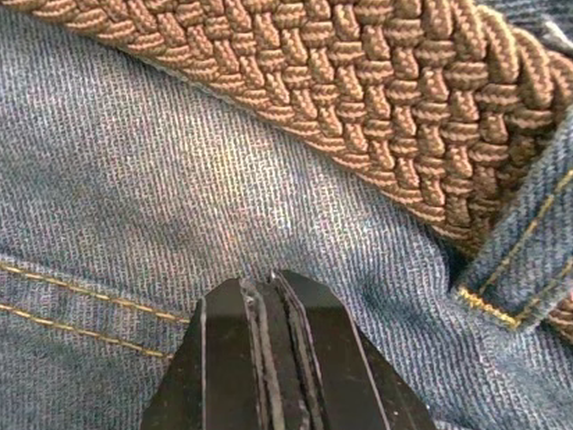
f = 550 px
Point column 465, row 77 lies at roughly 3 inches from the camera.
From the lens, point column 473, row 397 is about 4 inches away.
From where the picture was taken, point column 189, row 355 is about 3 inches away.
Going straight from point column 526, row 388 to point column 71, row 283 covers 3 inches.
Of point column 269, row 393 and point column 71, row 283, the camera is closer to point column 269, row 393.
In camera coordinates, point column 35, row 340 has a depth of 4 inches.
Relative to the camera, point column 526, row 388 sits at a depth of 4 inches.
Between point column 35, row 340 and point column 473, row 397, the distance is 3 inches.
